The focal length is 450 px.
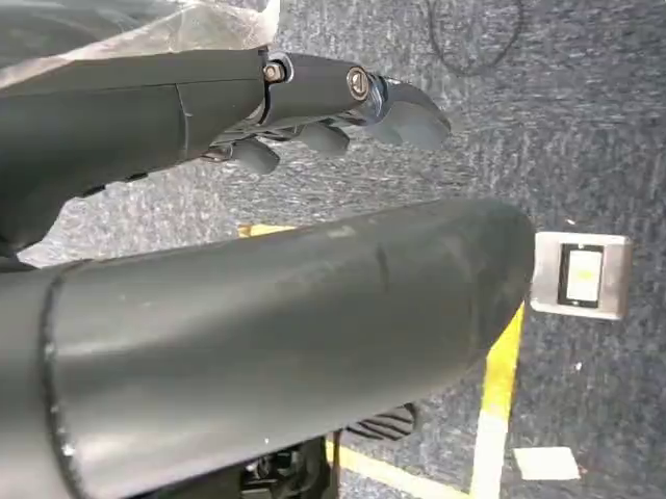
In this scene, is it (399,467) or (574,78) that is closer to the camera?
(574,78)

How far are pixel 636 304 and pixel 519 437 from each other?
28.3 centimetres

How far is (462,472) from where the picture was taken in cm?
79.5

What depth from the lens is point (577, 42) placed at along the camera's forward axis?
0.58 meters

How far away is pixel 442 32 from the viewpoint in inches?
25.97

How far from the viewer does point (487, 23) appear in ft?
2.06

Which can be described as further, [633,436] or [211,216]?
[211,216]

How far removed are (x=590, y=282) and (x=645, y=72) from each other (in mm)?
278

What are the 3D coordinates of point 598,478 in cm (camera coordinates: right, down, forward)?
(40.7, 35.2, 68.1)

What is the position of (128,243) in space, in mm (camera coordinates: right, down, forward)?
(-524, -15, 1128)

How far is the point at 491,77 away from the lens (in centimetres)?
64.1

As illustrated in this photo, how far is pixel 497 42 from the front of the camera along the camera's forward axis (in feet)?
2.06

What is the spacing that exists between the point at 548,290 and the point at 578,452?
0.860 feet

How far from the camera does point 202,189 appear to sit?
960mm

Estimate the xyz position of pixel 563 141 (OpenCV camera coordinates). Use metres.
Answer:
(0.315, -0.148, 0.614)

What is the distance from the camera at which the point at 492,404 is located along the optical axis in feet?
2.43

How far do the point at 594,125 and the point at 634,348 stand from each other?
31.4 cm

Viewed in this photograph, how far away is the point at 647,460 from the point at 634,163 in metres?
0.42

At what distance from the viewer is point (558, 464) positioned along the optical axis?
706mm

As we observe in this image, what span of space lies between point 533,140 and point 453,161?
0.379ft
